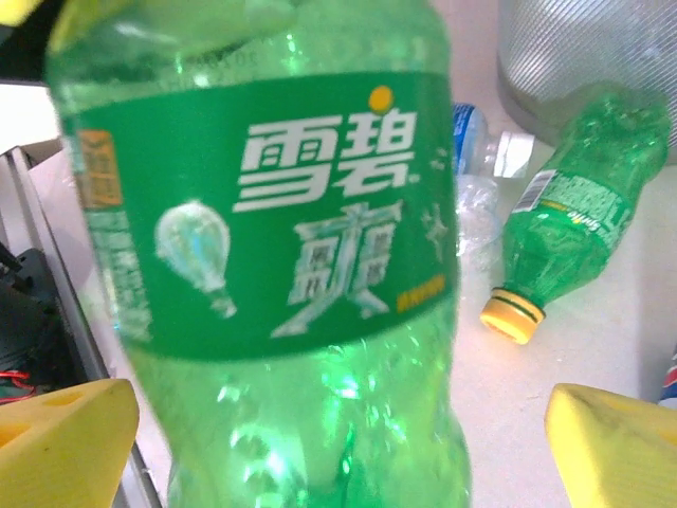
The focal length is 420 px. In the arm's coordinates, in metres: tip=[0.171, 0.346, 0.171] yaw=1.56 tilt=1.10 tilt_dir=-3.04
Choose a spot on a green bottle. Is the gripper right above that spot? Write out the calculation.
Green bottle: pixel (569, 219)
Spot straight below the gripper: (402, 488)
Gap right in the picture ≈ 0.105 m
Gap up in the picture ≈ 0.120 m
Picture right, in the arm's axes = (cos(yaw), sin(yaw)) = (cos(1.56), sin(1.56)) = (0.011, 1.000)
Picture up, in the arm's axes = (-sin(yaw), cos(yaw)) = (-1.000, 0.011)
Move = gap right × picture right + gap up × picture up = 0.105 × (0.011, 1.000) + 0.120 × (-1.000, 0.011) = (-0.119, 0.106) m
New position = tip + move = (0.171, 0.346) + (-0.119, 0.106) = (0.052, 0.452) m
Length of the move = √((-0.119)² + 0.106²) = 0.159 m
Lined up (within 0.02 m)? 0.159 ≥ 0.02, so no
